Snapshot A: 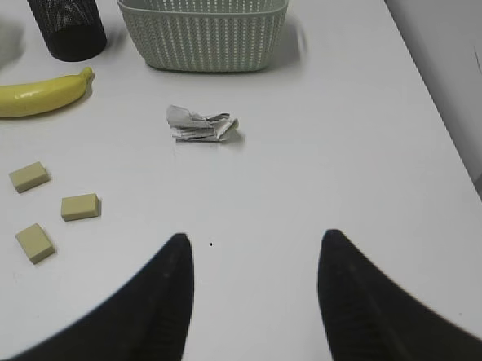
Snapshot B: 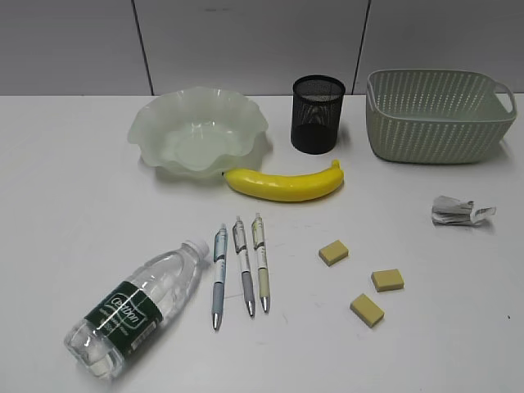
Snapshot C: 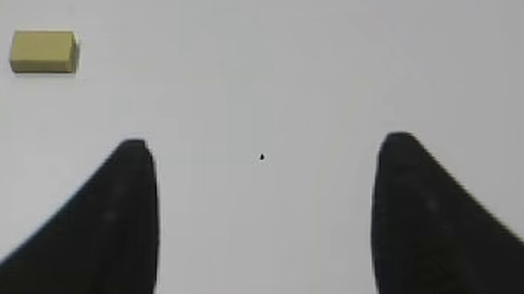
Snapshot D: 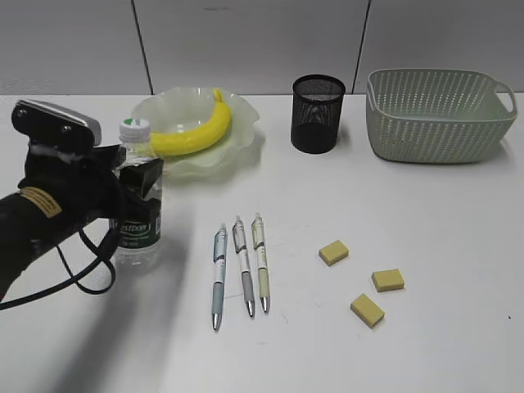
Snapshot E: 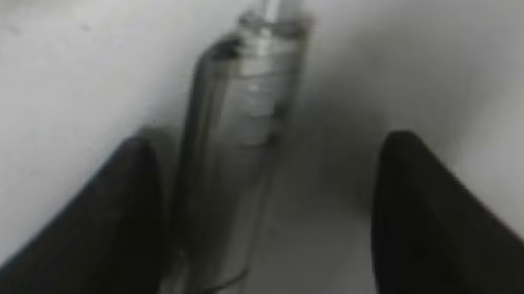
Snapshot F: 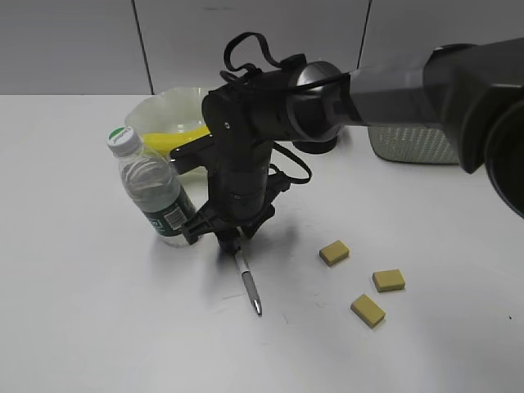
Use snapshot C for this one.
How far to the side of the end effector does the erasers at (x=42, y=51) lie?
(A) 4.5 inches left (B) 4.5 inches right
A
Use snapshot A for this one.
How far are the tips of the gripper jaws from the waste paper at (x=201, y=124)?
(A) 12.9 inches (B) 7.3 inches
A
